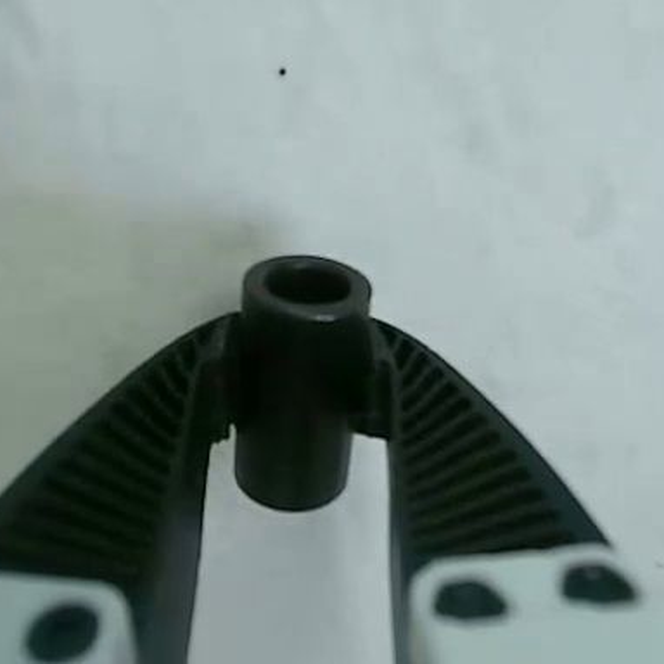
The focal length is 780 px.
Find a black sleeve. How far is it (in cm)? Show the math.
Position in the image: (305, 395)
Endpoints: (310, 256), (310, 509)
Size in the image = 509 - 256 = 253 px
Actual size ≈ 4.1 cm
Depth = focal length × actual size / size in the image = 780 × 4.1 / 253 = 12.6 cm
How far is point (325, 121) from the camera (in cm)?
12.6
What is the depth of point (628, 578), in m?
0.077
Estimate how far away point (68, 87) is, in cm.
12.3
